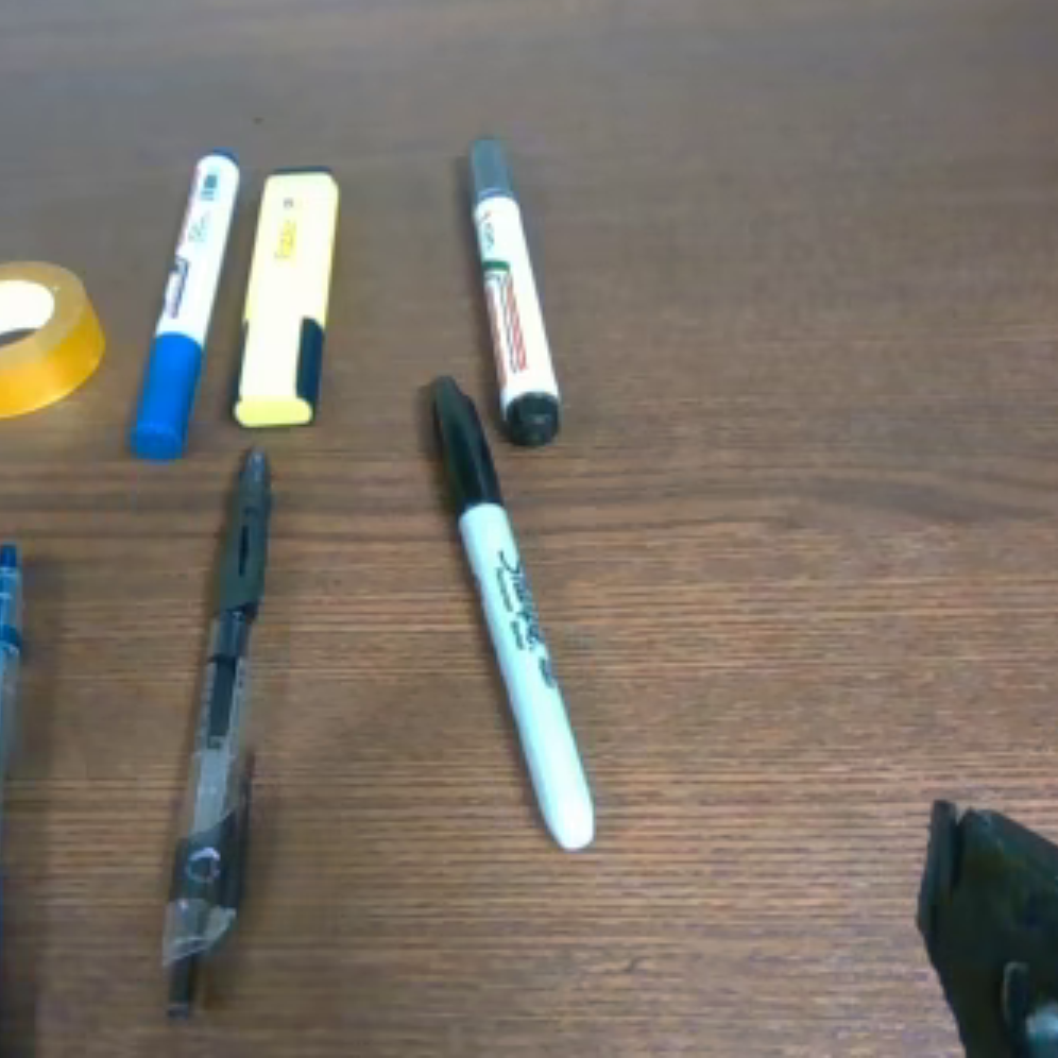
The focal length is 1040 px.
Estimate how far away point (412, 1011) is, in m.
0.198
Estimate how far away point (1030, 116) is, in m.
0.381
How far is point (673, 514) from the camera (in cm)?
27.1
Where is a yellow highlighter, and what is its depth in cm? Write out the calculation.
Location: (297, 202)
Edge pixels: (247, 293), (326, 302)
Apparent span = sqrt((326 - 247)^2 + (302 - 293)^2) = 80 px
Physical span ≈ 2.5 cm
Distance from the camera = focal length * physical span / apparent span = 1040 * 2.5 / 80 = 32.5 cm
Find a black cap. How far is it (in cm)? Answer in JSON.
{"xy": [460, 438], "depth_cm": 28.1}
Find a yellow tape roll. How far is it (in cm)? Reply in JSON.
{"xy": [1, 384], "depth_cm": 30.4}
